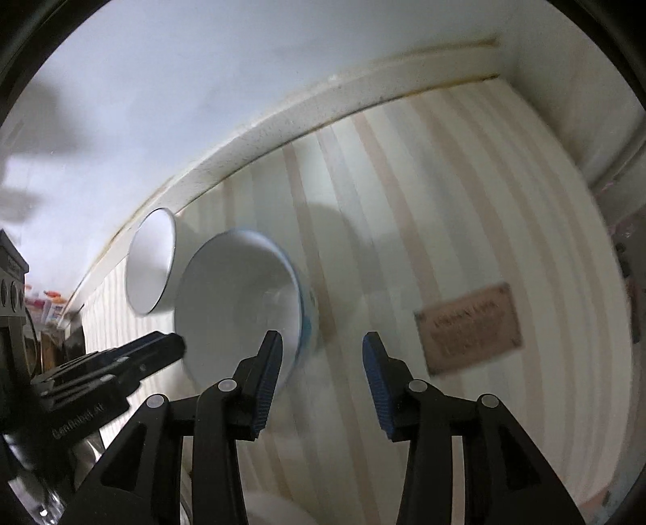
Measure point 394,149 to the brown label seen at 470,327, straight line.
Options: 0.158 m | 0.279 m | 0.493 m

0.158 m

Of point 394,398 and the brown label seen at 470,327, which lies nearer to the camera?
Options: point 394,398 | the brown label seen at 470,327

point 394,398

How far does the camera sit from point 241,322?
Options: 0.033 m | 0.110 m | 0.202 m | 0.060 m

0.202 m

Estimate the depth separation of point 146,224 relative to point 126,150.
Options: 0.144 m | 0.090 m | 0.056 m | 0.035 m

0.056 m

Can you tell how much farther the camera is from point 394,149 than from point 462,374?
Options: 0.075 m | 0.030 m | 0.047 m

0.047 m

What's the distance from my viewpoint to point 352,222?
Options: 1.271 m | 0.683 m | 0.197 m | 0.367 m

0.197 m

